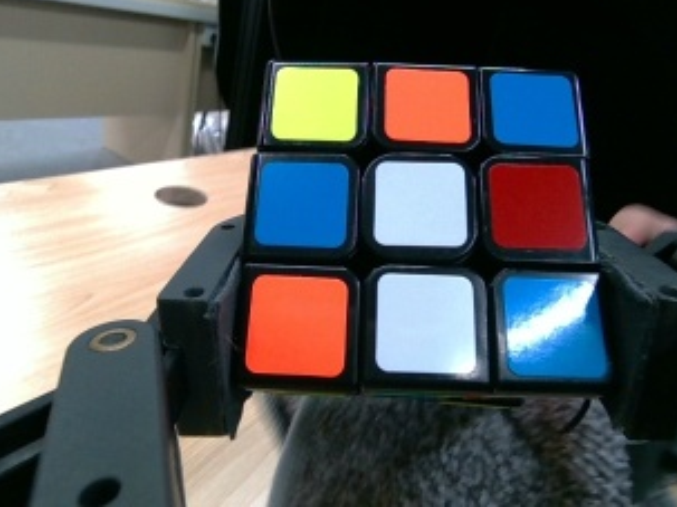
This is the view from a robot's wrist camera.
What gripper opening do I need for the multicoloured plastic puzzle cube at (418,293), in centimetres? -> 6.2 centimetres
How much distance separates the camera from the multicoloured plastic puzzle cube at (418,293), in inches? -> 3.2 inches
